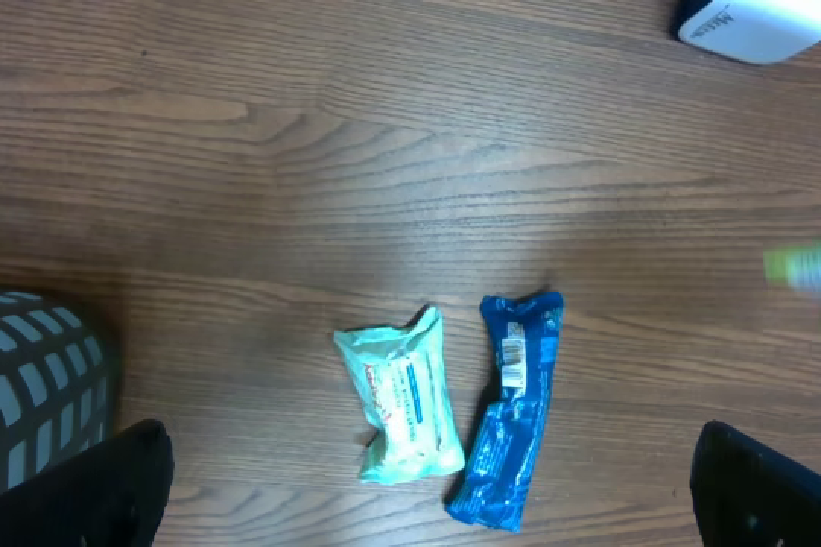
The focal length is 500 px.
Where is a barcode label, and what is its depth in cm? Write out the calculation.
Position in the image: (511, 344)
Opposite edges: (513, 339), (513, 388)
Size in the image = 388 − 339 = 49 px
Physical size ≈ 3.5 cm
Depth = focal length × physical size ÷ size in the image = 500 × 3.5 ÷ 49 = 35.7 cm
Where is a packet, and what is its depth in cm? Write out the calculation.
Position in the image: (394, 356)
Opposite edges: (388, 327), (416, 477)
Size in the image = √((416 − 388)² + (477 − 327)²) = 153 px
Physical size ≈ 11.2 cm
Depth = focal length × physical size ÷ size in the image = 500 × 11.2 ÷ 153 = 36.6 cm
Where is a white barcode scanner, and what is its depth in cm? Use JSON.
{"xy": [759, 31], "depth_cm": 34.0}
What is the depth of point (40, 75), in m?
0.322
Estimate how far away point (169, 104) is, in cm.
33.5
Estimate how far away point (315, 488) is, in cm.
38.4
